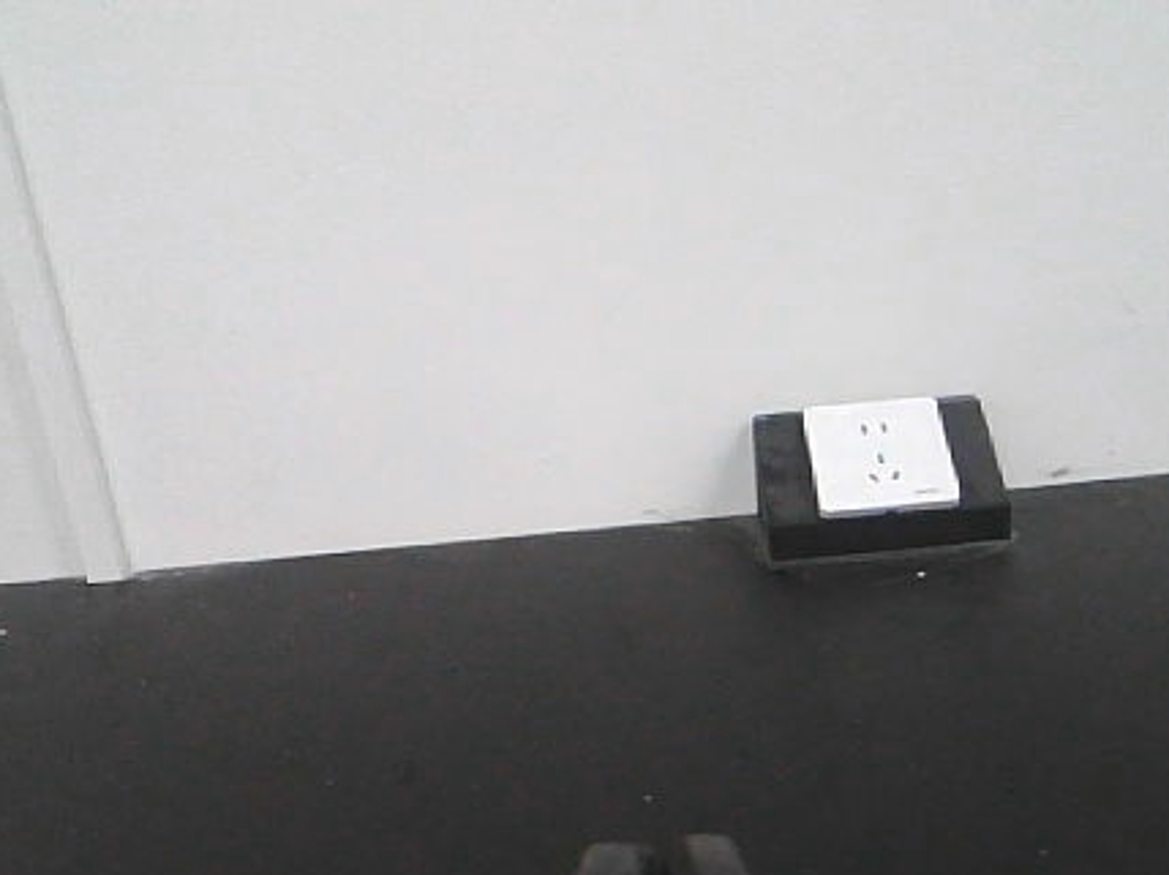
> Give the pixel coordinates of the white socket.
(881, 459)
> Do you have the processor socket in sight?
no
